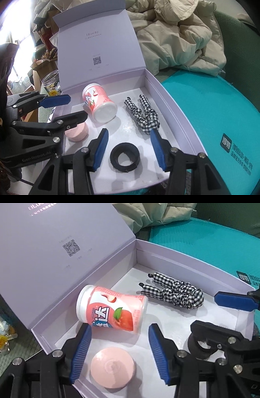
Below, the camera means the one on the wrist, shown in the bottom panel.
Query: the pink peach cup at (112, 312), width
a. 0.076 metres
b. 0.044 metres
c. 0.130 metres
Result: b
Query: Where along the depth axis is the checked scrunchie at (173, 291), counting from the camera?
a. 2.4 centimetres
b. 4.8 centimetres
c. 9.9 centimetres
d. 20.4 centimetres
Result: d
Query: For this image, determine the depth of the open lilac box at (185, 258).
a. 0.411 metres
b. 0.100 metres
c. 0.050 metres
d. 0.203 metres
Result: d
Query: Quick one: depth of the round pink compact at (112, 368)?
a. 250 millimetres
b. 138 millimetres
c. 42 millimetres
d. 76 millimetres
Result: b
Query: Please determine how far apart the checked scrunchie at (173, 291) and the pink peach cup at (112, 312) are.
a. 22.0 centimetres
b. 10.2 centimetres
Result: b
